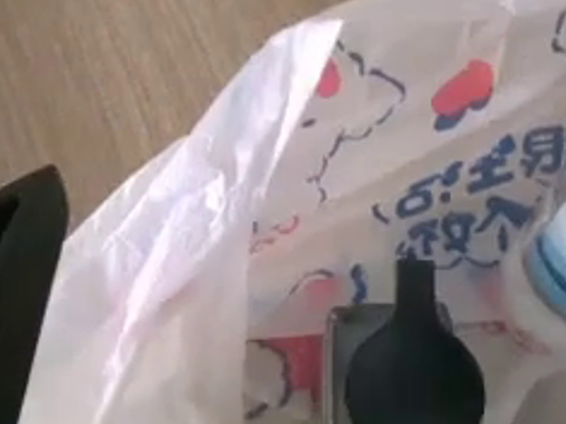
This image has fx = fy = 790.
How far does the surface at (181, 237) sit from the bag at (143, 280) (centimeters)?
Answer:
1.6
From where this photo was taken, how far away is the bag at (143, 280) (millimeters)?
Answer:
210
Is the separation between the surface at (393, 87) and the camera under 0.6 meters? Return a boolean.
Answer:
true
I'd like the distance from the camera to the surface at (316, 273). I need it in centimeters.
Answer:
27.4
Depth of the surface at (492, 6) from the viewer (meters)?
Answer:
0.239
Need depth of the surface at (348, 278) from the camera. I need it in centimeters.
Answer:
27.7
